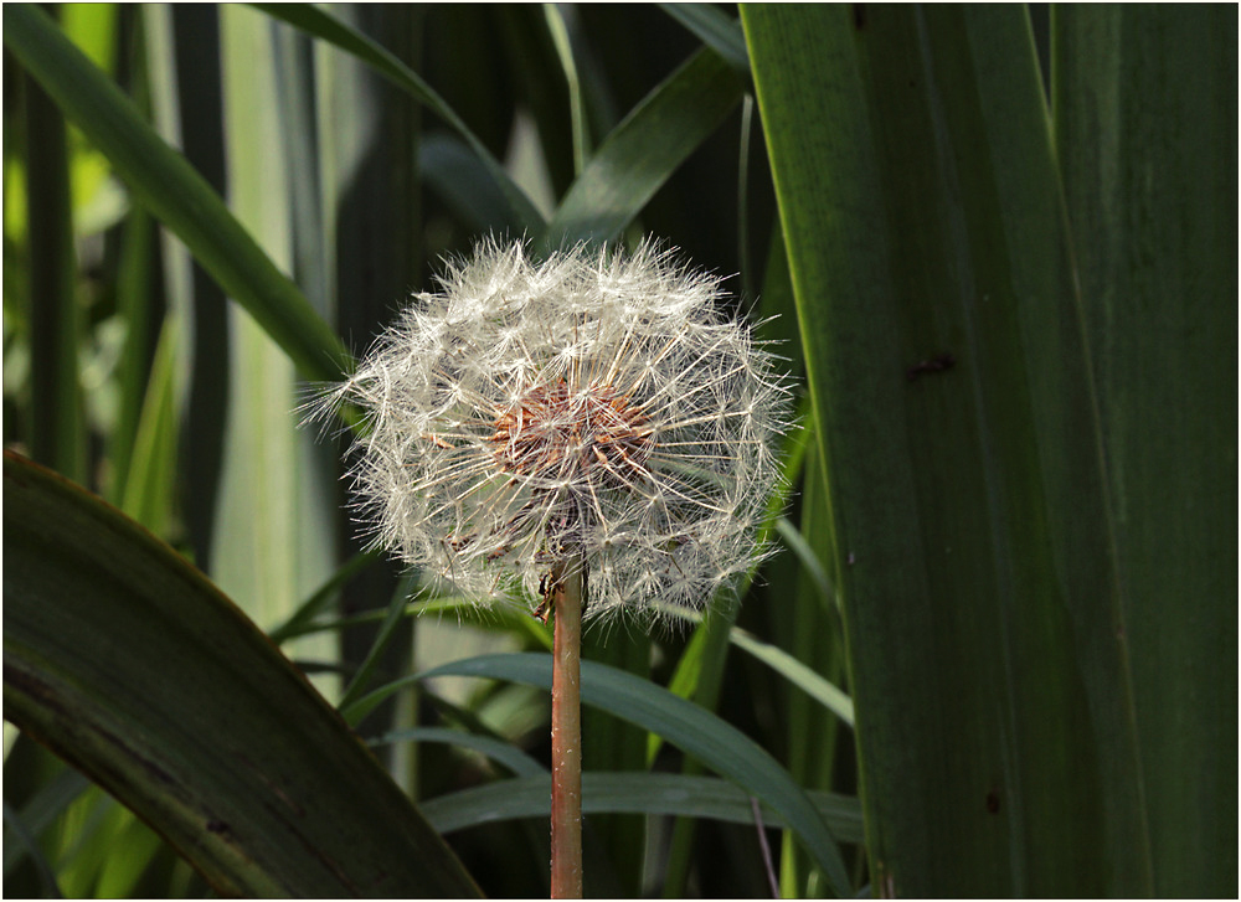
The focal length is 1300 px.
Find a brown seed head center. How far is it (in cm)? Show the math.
Location: (573, 434)
Opposite edges: (495, 431), (652, 439)
Span in pixels = √((652 − 495)² + (439 − 431)²) = 157 px
Real span ≈ 1.5 cm
Distance = focal length × real span ÷ span in pixels = 1300 × 1.5 ÷ 157 = 12.4 cm
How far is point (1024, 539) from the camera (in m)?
0.146
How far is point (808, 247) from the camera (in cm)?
14.2
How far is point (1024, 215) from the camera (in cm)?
14.6
